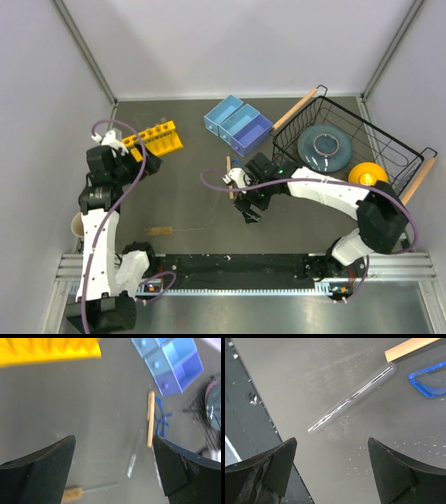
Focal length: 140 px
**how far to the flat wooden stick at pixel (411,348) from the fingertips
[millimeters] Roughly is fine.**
133 millimeters

